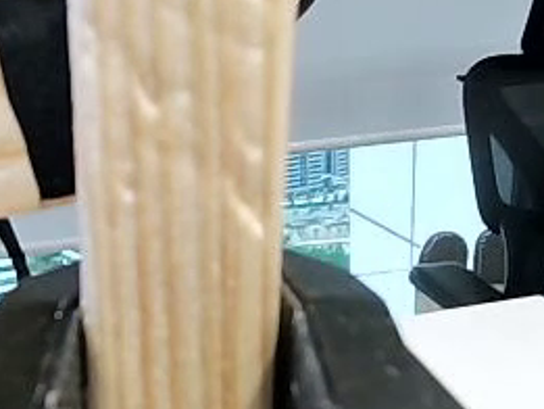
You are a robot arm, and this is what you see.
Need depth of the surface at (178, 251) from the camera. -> 7.0 centimeters.
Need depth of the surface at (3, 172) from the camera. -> 9.4 centimeters.
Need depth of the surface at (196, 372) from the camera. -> 7.4 centimeters.
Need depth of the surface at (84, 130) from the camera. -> 6.8 centimeters.
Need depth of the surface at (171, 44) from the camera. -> 6.7 centimeters.
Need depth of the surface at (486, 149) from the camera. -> 131.8 centimeters.
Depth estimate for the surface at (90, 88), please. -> 6.7 centimeters.
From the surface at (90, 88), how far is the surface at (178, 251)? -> 2.0 centimeters.
